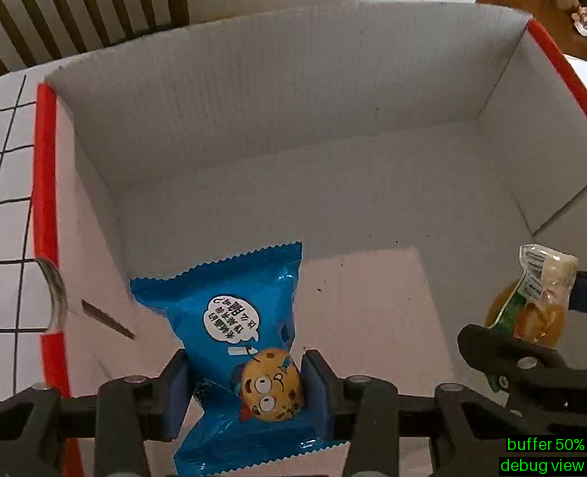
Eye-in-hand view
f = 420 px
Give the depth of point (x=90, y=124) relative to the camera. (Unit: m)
around 0.193 metres
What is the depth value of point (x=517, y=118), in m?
around 0.247 metres
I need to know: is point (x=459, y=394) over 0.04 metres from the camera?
yes
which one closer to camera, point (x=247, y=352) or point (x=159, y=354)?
point (x=247, y=352)
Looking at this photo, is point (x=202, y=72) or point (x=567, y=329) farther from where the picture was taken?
point (x=567, y=329)
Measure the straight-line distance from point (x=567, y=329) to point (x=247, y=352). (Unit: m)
around 0.226 metres
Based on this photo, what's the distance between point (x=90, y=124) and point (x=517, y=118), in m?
around 0.262 metres
